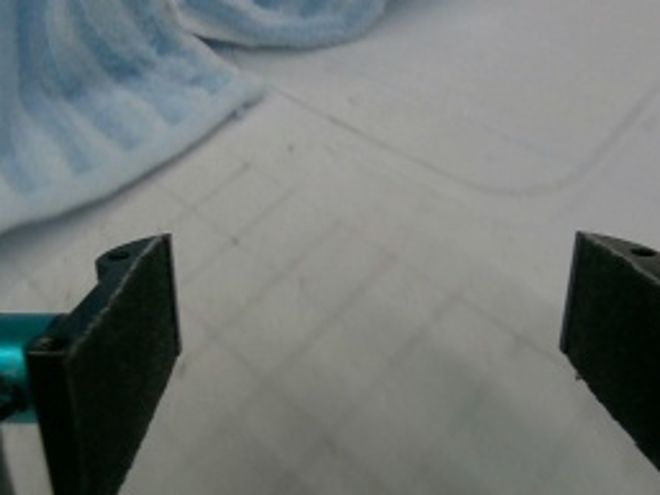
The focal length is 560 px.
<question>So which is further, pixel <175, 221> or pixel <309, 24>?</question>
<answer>Pixel <309, 24></answer>
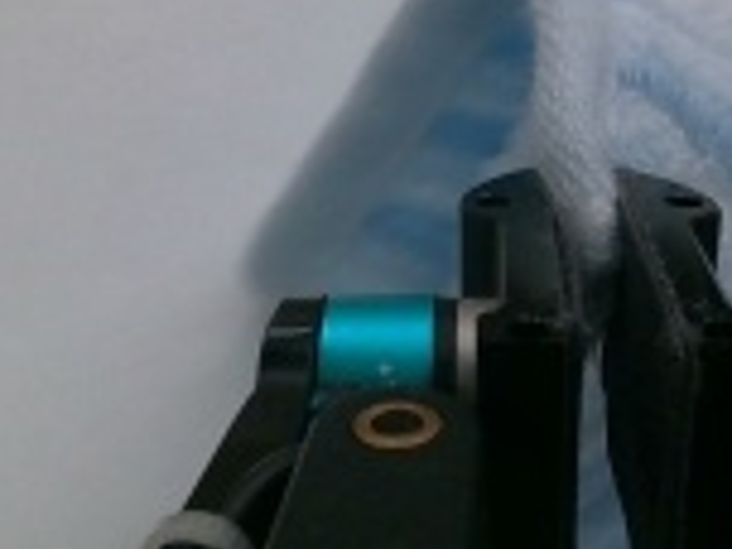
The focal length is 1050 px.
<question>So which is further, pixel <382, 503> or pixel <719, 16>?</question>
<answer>Pixel <719, 16></answer>
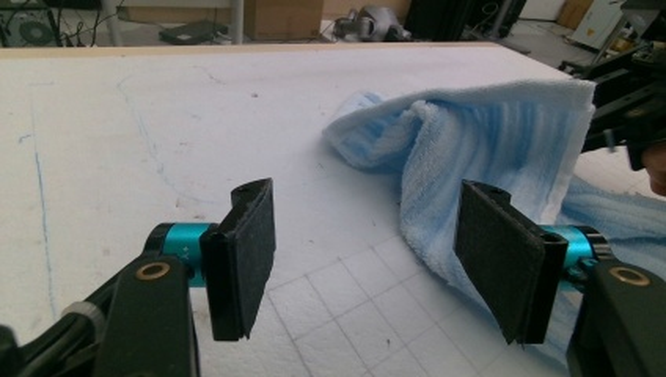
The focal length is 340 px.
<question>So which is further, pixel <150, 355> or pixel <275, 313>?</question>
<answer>Pixel <275, 313></answer>
